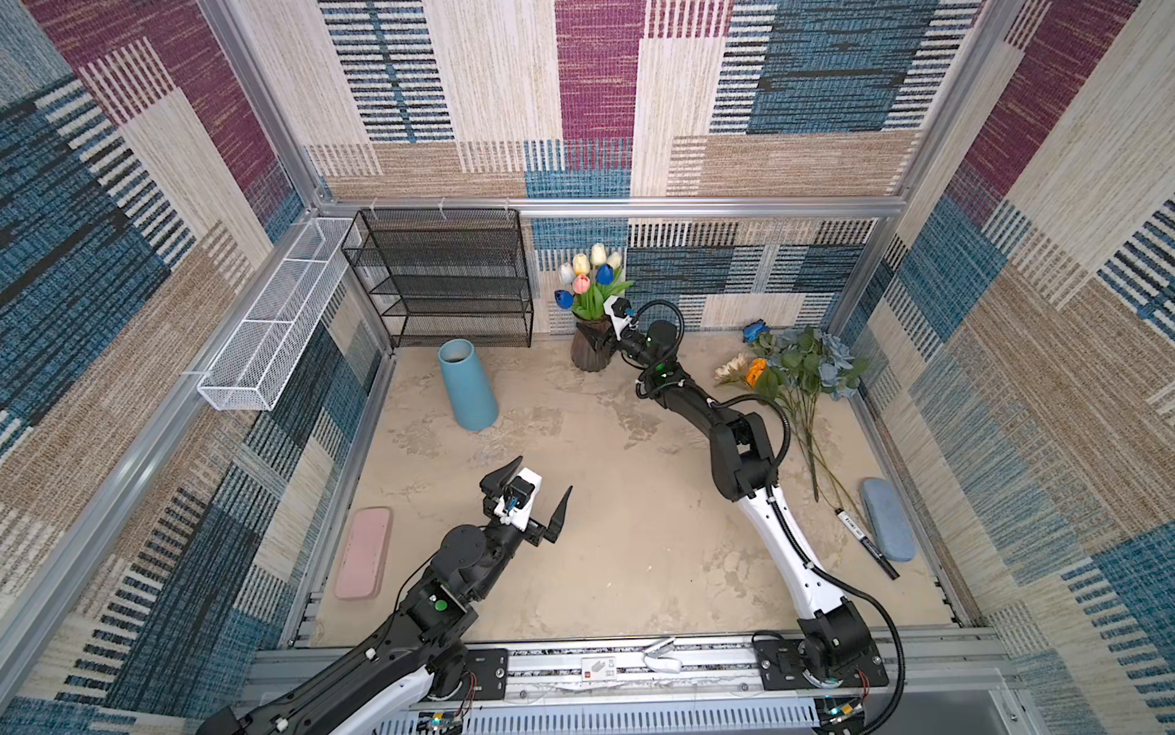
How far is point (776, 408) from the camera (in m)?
0.691
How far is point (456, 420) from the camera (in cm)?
105.3
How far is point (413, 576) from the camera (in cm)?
66.3
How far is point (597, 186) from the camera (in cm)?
96.2
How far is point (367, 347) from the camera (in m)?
1.182
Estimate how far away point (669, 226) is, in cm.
104.6
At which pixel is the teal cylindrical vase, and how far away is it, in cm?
(470, 391), 96.6 cm
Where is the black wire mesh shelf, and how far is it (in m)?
(433, 278), 1.130 m
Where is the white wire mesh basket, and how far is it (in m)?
(314, 265), 0.895 m
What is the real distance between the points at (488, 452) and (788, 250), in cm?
84.1
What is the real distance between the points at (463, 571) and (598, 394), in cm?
60.8
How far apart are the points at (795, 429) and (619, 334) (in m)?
0.448
